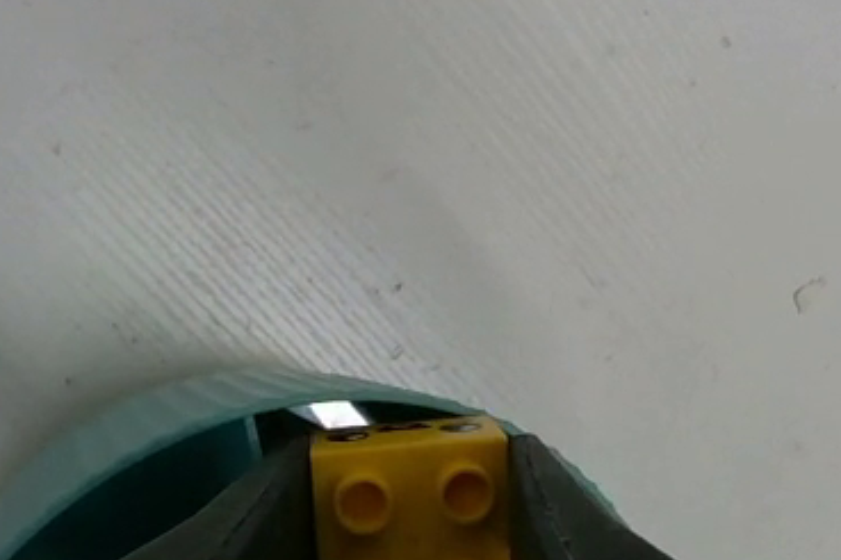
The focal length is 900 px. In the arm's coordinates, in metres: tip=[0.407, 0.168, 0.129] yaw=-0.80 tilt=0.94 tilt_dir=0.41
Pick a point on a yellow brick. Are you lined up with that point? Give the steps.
Yellow brick: at (411, 499)
Spot straight below the gripper: (412, 457)
Error right in the picture ≈ -0.005 m
Error up in the picture ≈ -0.005 m
Picture right, in the arm's axes = (cos(yaw), sin(yaw)) = (cos(-0.80), sin(-0.80)) = (0.697, -0.717)
Picture up, in the arm's axes = (-sin(yaw), cos(yaw)) = (0.717, 0.697)
Move = error right × picture right + error up × picture up = -0.005 × (0.697, -0.717) + (-0.005) × (0.717, 0.697) = (-0.007, 0.000) m
New position = tip + move = (0.407, 0.168) + (-0.007, 0.000) = (0.400, 0.168) m
Length of the move = √((-0.007)² + 0.000²) = 0.007 m
Lined up (within 0.02 m)? 0.007 < 0.02, so yes
